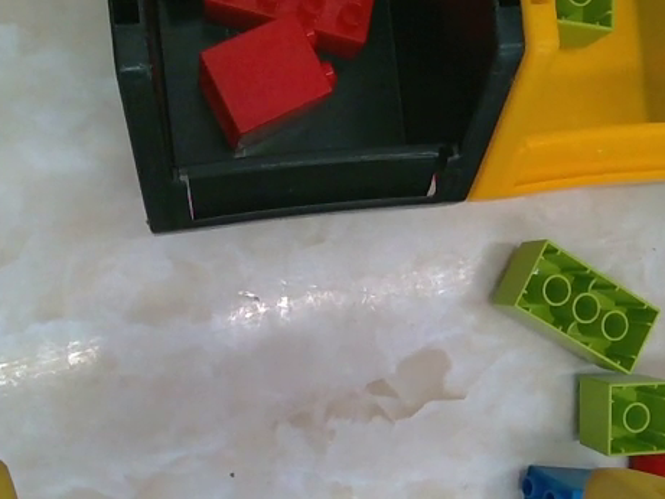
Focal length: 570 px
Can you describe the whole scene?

A black bin holding red toy bricks sits beside a yellow bin with a green brick in it, both at the top of the view. Two more green bricks lie on the pale marbled surface to the right, with parts of blue and red pieces near the bottom right corner. Yellowish shapes, probably the gripper's fingers, poke in at the bottom edge.

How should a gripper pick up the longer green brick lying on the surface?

Close the jaws across its two long sides, near the middle, and lift it straight up.

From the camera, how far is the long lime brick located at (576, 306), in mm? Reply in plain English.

The long lime brick located at (576, 306) sits about 255 mm away.

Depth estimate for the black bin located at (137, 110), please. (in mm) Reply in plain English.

Depth: 159 mm.

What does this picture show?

It shows toy bricks in and around two plastic bins on a pale, marbled surface.

